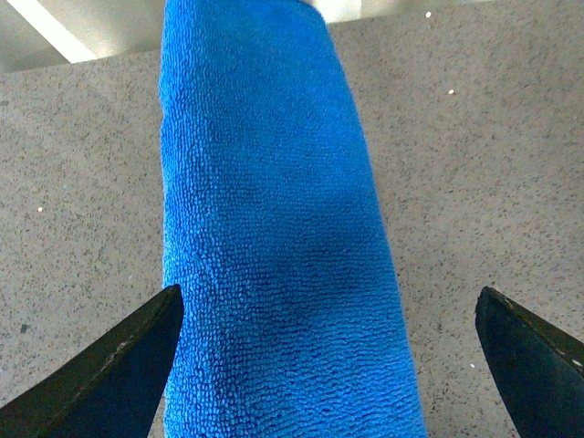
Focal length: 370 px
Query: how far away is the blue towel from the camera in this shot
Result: 15.1 centimeters
